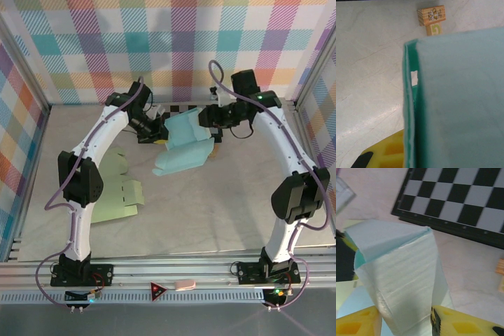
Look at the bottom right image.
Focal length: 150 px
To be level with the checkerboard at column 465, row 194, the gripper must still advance 10 inches.
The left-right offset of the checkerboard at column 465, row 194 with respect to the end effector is 5 inches to the right.
